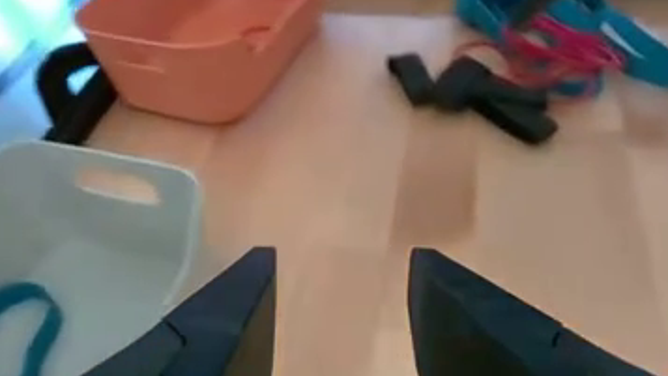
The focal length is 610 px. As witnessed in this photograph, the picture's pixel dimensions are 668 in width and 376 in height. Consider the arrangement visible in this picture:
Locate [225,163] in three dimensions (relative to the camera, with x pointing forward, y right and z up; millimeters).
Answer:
(416, -76, 17)

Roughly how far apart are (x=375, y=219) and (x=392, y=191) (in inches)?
1.01

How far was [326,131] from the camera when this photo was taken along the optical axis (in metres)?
0.430

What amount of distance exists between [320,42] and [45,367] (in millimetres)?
329

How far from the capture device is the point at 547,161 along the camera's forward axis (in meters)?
0.393

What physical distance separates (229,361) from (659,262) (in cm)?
32.6

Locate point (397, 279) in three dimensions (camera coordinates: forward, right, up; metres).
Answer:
(0.338, 0.034, -0.050)

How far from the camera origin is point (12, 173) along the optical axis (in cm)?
32.7

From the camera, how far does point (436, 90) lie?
1.419 ft

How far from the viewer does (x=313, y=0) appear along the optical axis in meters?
0.486

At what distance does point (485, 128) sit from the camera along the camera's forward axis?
1.375ft

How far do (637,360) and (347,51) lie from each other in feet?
1.011

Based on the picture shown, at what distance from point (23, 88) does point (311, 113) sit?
1.965 metres

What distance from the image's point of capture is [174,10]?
531mm

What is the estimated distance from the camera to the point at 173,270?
0.348m

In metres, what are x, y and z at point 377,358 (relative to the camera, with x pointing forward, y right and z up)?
(0.306, 0.021, -0.084)

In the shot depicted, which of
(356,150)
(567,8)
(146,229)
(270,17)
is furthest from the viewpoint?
(270,17)

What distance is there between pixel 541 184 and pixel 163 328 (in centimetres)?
34.1

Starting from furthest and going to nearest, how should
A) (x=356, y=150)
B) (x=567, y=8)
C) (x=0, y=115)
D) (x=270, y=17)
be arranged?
(x=0, y=115) → (x=270, y=17) → (x=567, y=8) → (x=356, y=150)

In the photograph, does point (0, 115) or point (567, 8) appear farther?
point (0, 115)

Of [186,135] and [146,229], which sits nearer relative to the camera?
[146,229]

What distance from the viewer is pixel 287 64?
0.488 metres

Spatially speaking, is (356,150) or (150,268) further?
(356,150)
